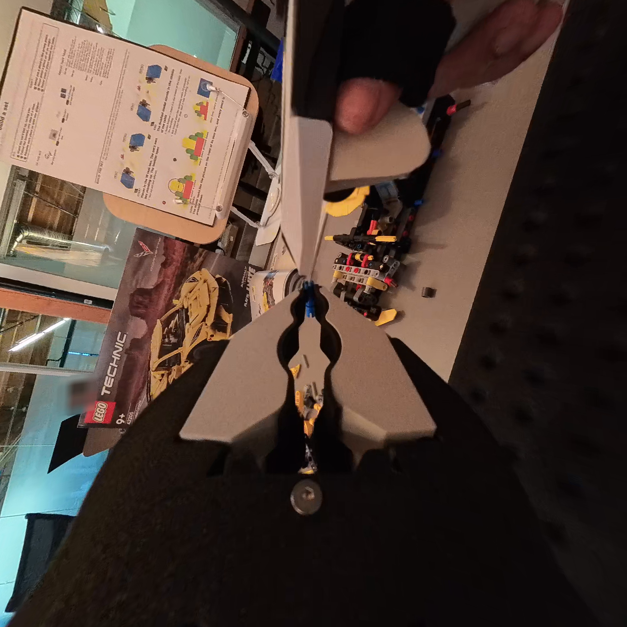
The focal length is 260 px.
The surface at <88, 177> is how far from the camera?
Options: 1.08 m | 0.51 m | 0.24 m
0.51 m
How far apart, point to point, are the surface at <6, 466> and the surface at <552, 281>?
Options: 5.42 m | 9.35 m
5.42 m
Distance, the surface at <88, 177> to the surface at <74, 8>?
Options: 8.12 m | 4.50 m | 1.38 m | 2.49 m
4.50 m
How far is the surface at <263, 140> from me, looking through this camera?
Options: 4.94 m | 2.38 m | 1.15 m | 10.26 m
2.38 m
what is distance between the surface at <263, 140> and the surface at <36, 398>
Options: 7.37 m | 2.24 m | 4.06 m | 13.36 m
4.06 m
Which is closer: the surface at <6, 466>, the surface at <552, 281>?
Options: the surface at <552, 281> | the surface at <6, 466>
the surface at <552, 281>
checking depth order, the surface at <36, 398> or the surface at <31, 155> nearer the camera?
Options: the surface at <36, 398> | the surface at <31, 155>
the surface at <31, 155>
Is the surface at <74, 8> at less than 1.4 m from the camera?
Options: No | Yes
No
